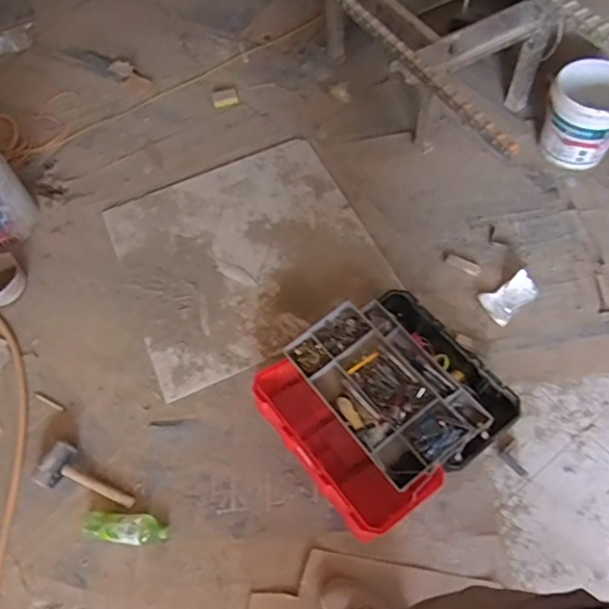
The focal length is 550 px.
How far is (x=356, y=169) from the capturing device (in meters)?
1.927

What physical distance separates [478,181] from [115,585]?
158.4 centimetres

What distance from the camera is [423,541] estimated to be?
53.65 inches

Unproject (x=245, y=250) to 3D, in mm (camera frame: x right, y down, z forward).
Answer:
(-192, -176, 1795)

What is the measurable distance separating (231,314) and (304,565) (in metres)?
0.727

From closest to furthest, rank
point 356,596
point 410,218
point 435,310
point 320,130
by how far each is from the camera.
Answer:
point 356,596, point 435,310, point 410,218, point 320,130

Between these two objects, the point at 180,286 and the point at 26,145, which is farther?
the point at 26,145

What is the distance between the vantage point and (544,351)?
155.6 cm

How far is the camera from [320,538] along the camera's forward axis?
4.513 ft

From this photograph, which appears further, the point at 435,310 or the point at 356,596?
the point at 435,310

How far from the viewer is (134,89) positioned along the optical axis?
223.1 centimetres

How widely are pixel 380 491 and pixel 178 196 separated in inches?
46.58

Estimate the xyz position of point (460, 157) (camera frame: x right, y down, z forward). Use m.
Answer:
(0.524, -0.495, 1.866)

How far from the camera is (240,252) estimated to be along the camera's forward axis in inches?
70.43

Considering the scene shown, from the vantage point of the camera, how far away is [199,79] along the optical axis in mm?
2260

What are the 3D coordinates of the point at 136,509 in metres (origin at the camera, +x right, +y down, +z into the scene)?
(-0.432, 0.526, 1.422)

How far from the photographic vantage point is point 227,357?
1.623 m

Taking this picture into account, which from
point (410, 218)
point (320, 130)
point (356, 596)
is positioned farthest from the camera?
point (320, 130)

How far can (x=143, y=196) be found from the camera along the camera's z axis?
1956mm

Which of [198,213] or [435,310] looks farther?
[198,213]

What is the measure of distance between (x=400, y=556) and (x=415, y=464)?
0.325 m

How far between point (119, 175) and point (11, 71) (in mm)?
850

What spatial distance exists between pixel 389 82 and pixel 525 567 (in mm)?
1604
